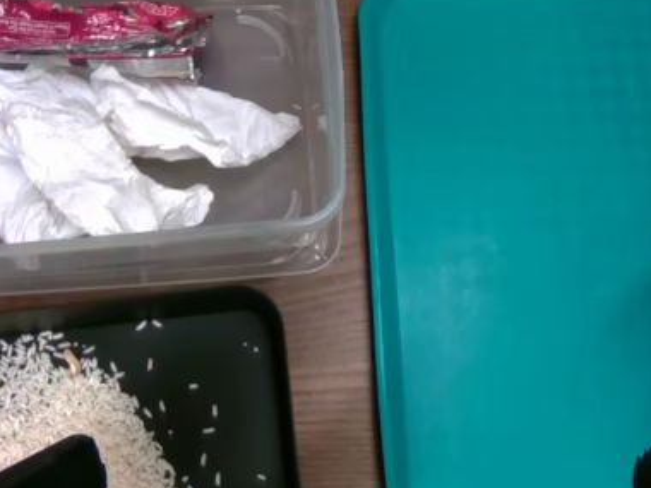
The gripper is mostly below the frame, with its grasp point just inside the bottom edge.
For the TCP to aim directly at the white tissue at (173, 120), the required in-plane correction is 0.106 meters left and 0.013 meters up.
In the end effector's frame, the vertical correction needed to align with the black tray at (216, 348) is 0.111 meters down.
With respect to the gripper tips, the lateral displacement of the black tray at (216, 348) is 0.090 meters left.
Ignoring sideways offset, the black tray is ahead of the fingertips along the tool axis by 0.199 meters.
